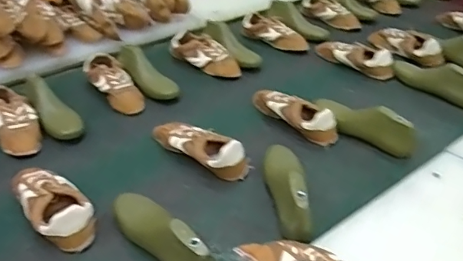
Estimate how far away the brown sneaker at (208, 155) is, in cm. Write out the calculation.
Opposite edges: (155, 126), (246, 176)
Actual span across the line of sight ≈ 21.6 cm
Span in the image = sqrt((246 - 155)^2 + (176 - 126)^2) = 104 px
Focal length ≈ 470 px
Distance from the camera = focal length * actual span / span in the image = 470 * 21.6 / 104 = 97.6 cm
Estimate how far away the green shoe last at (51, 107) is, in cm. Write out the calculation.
Opposite edges: (26, 79), (82, 135)
Actual span across the line of sight ≈ 18.1 cm
Span in the image = sqrt((82 - 26)^2 + (135 - 79)^2) = 79 px
Distance from the camera = focal length * actual span / span in the image = 470 * 18.1 / 79 = 107.7 cm
